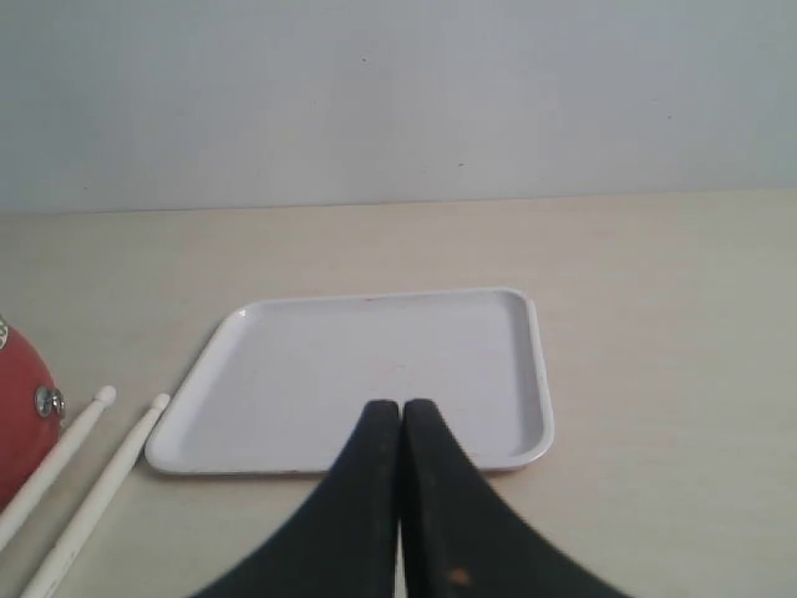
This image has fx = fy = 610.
Horizontally speaking, is the tray at column 269, row 401 right of the tool tip? (Y/N)

N.

How much approach distance remains between the fingertips and the tray at column 269, row 401 in mm? Reply in plain English.

Depth-wise, along the approach, the tray at column 269, row 401 lies in front of the fingers by 279 mm.

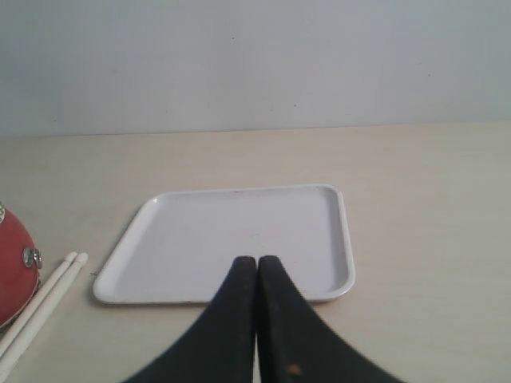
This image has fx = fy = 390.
Horizontally speaking, is the tray at column 172, row 257 right of the tool tip? (Y/N)

N.

How much approach distance remains between the fingertips and the drum at column 20, row 258 in mm? Reply in plain English.

Depth-wise, along the approach, the drum at column 20, row 258 lies in front of the fingers by 244 mm.

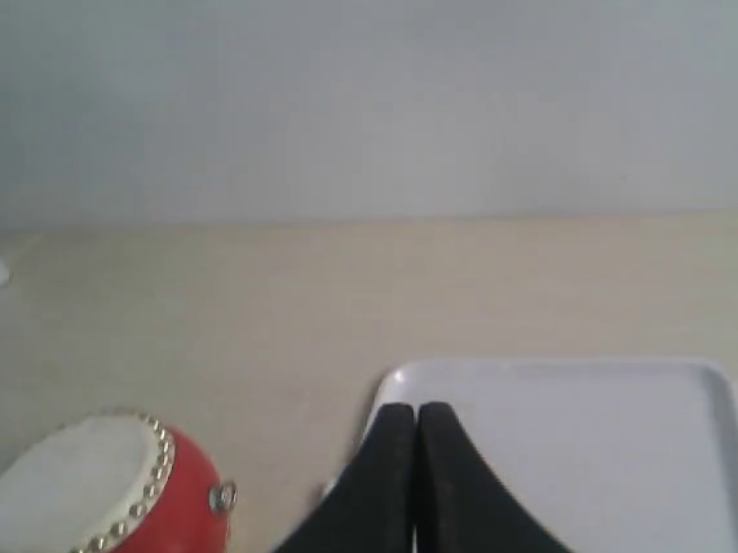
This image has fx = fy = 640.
Horizontally speaking, is the drum at column 116, row 505 right of the tool tip? (Y/N)

N.

How much approach distance remains between the fingertips and the drum at column 116, row 505 in mm? Reply in plain English.

Depth-wise, along the approach, the drum at column 116, row 505 lies in front of the fingers by 194 mm.

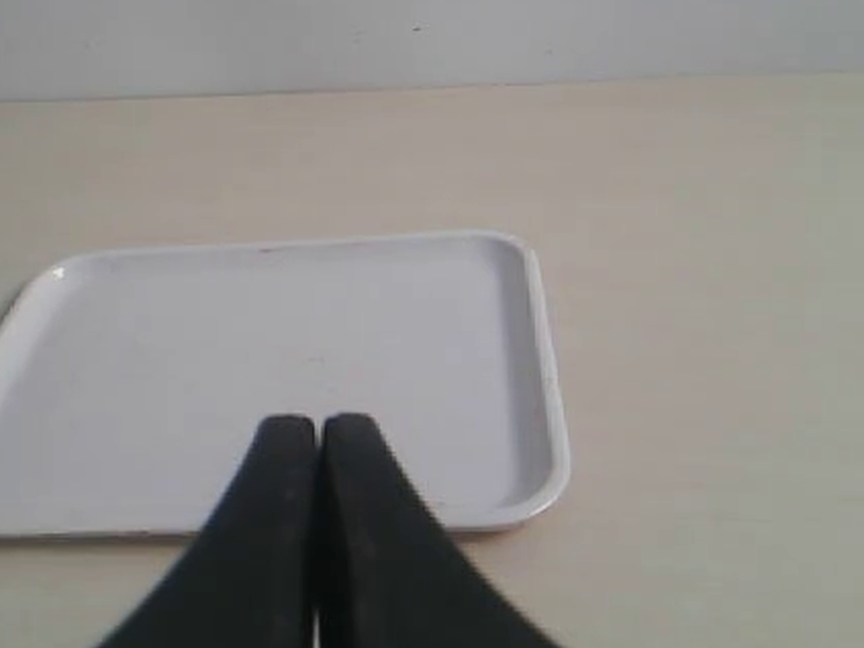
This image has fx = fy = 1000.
Horizontally speaking, is the tray at column 103, row 418 right of the tool tip? (Y/N)

N.

How much approach distance remains between the fingertips and the tray at column 103, row 418 in mm? Reply in plain English.

Depth-wise, along the approach, the tray at column 103, row 418 lies in front of the fingers by 279 mm.

